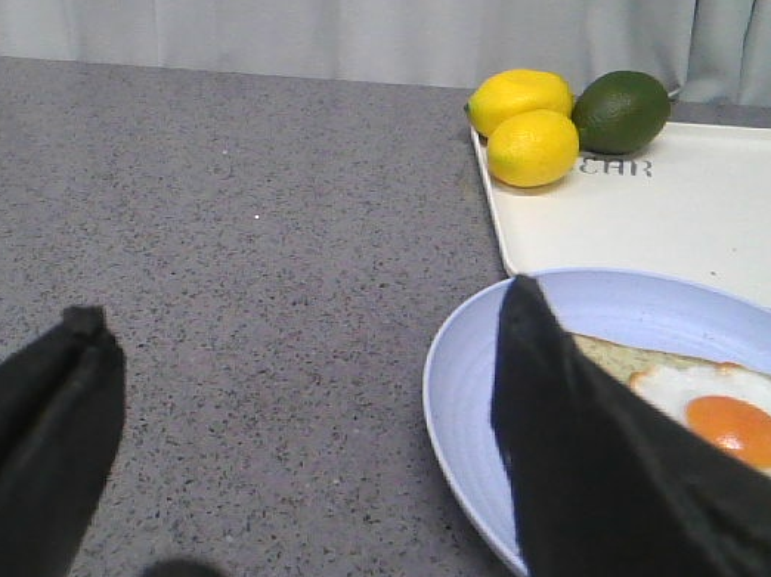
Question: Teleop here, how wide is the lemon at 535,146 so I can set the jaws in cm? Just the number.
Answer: 6.4

